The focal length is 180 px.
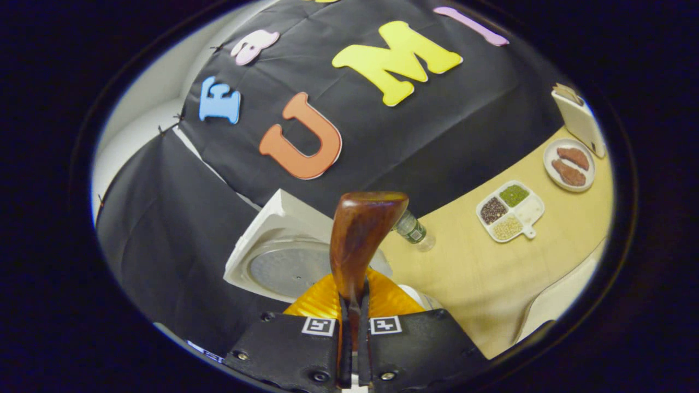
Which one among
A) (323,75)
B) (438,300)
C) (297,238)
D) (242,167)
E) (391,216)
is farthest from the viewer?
(242,167)

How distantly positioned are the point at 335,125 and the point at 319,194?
28.5cm

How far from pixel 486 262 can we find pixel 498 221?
11.8 centimetres

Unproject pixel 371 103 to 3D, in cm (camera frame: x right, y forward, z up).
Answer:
(6.4, 46.9, 33.9)

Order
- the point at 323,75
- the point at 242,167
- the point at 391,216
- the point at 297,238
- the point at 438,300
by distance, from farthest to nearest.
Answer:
the point at 242,167 > the point at 323,75 > the point at 438,300 > the point at 297,238 > the point at 391,216

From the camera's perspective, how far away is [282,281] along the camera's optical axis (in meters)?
0.230

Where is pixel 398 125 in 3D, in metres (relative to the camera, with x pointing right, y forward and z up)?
(0.149, 0.490, 0.262)

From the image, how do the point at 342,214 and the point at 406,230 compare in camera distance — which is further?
the point at 406,230

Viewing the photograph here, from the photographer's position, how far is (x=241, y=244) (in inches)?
7.03

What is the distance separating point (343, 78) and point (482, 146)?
1.702ft

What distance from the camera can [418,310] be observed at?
7.4 cm

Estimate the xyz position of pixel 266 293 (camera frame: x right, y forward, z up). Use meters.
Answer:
(-0.149, 0.240, -0.187)

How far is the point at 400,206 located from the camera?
0.079 metres

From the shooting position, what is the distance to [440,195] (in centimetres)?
58.2

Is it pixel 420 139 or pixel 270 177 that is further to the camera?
pixel 270 177

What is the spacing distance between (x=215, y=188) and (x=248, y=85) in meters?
0.521

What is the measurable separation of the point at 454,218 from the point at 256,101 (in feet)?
2.684

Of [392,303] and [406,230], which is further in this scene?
[406,230]

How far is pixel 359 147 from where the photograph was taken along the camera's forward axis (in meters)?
0.553

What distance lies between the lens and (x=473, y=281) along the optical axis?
277mm

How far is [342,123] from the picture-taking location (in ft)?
1.699

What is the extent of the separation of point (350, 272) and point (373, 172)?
1.723 ft

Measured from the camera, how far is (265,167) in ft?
1.957
